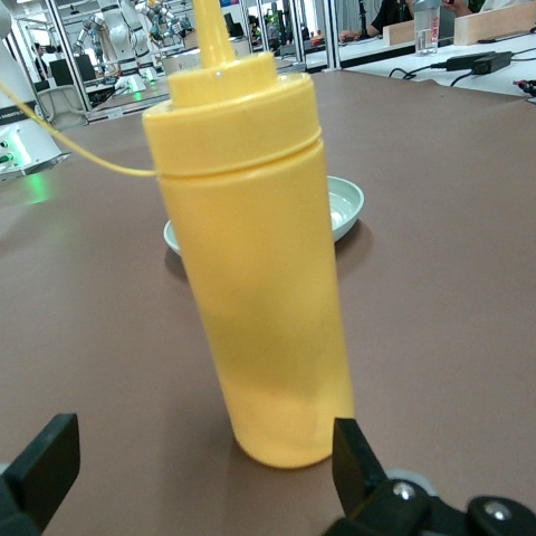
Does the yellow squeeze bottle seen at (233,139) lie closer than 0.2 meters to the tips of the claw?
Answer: Yes.
